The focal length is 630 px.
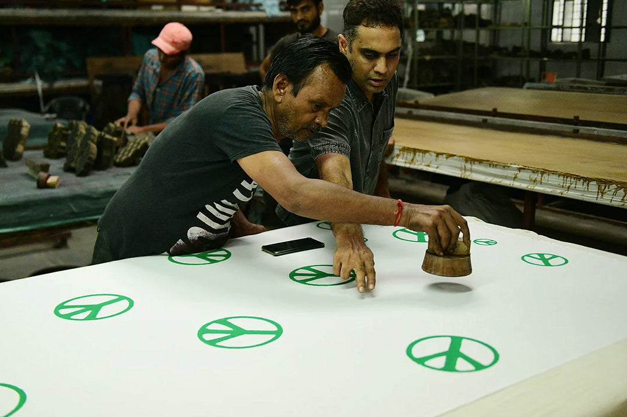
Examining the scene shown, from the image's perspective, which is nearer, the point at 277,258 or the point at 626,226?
the point at 277,258

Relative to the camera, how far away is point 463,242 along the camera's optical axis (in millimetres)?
1377

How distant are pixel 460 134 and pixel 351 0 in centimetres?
133

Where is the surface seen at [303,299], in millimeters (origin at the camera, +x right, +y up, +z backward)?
(-21, -194, -1335)

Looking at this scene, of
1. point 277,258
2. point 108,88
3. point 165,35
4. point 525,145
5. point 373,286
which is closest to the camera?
point 373,286

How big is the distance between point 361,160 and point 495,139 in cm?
116

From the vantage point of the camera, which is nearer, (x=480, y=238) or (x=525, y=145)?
(x=480, y=238)

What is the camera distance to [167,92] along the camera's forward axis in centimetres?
381

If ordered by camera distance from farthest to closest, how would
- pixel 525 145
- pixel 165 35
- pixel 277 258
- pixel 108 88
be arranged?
pixel 108 88 > pixel 165 35 > pixel 525 145 > pixel 277 258

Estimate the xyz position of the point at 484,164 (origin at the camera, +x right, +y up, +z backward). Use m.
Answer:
(0.66, 0.17, -2.45)

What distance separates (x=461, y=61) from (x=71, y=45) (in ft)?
12.1

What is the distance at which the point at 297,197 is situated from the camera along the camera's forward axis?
1391 mm

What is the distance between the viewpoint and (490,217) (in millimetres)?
2757

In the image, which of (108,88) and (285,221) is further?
(108,88)

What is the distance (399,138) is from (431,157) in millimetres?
385

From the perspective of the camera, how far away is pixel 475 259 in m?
1.62

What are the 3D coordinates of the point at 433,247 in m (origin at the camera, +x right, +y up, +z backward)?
(0.26, -0.08, -1.38)

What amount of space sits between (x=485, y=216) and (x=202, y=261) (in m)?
1.56

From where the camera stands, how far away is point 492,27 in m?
3.12

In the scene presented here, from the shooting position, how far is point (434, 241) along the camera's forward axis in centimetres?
137

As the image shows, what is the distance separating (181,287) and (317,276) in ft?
1.04

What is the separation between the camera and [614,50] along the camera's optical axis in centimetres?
256

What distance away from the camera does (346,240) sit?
1.54 metres
